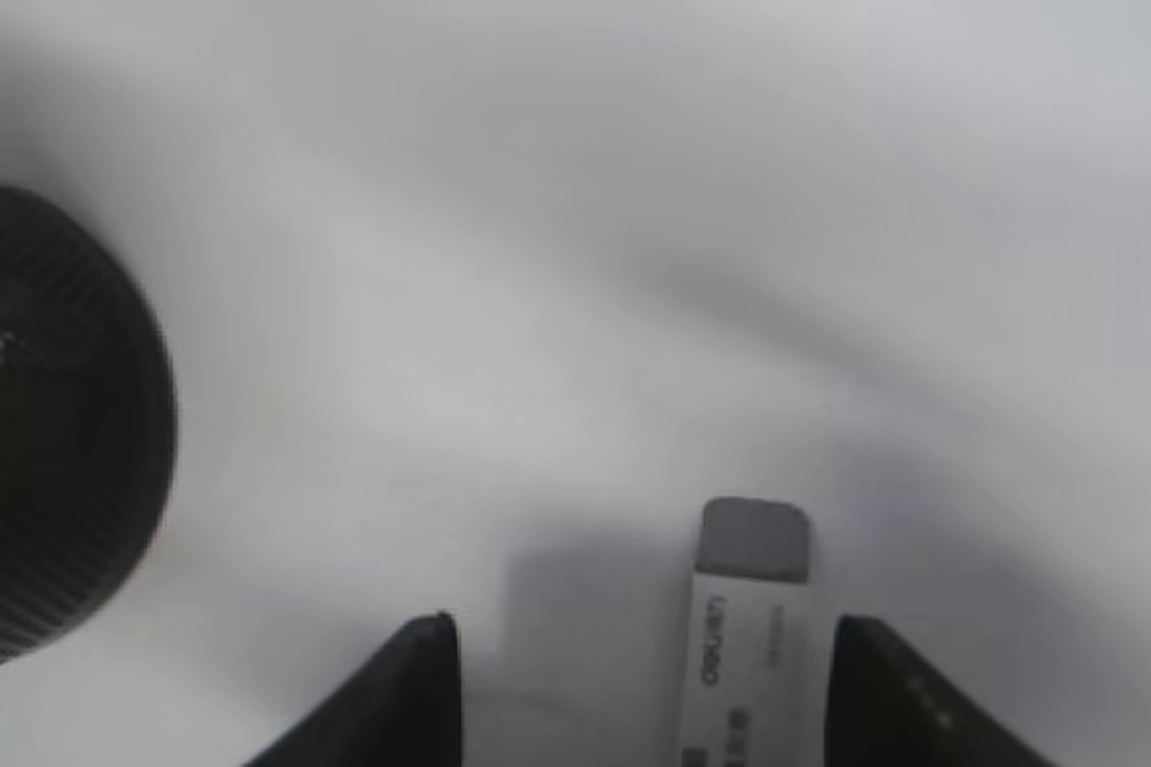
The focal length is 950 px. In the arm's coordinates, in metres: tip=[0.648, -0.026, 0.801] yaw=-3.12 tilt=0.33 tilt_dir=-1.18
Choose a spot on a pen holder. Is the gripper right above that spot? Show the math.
Pen holder: at (66, 417)
Where the gripper would land: (652, 640)
Error right in the picture ~ -0.074 m
Error up in the picture ~ 0.033 m
Picture right, in the arm's axes = (cos(yaw), sin(yaw)) = (cos(-3.12), sin(-3.12)) = (-1.000, -0.022)
Picture up, in the arm's axes = (-sin(yaw), cos(yaw)) = (0.022, -1.000)
Move = error right * picture right + error up * picture up = -0.074 * (-1.000, -0.022) + 0.033 * (0.022, -1.000) = (0.075, -0.031) m
New position = tip + move = (0.648, -0.026) + (0.075, -0.031) = (0.723, -0.057) m
Distance to move = sqrt(0.075**2 + (-0.031)**2) = 0.081 m
Lined up (within 0.02 m)? 0.081 >= 0.02, so no
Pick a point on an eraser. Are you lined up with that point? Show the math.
Eraser: at (746, 717)
Where the gripper would land: (652, 640)
Error right in the picture ~ 0.014 m
Error up in the picture ~ -0.007 m
Picture right, in the arm's axes = (cos(yaw), sin(yaw)) = (cos(-3.12), sin(-3.12)) = (-1.000, -0.022)
Picture up, in the arm's axes = (-sin(yaw), cos(yaw)) = (0.022, -1.000)
Move = error right * picture right + error up * picture up = 0.014 * (-1.000, -0.022) + (-0.007) * (0.022, -1.000) = (-0.014, 0.007) m
New position = tip + move = (0.648, -0.026) + (-0.014, 0.007) = (0.634, -0.019) m
Distance to move = sqrt((-0.014)**2 + 0.007**2) = 0.016 m
Lined up (within 0.02 m)? 0.016 < 0.02, so yes
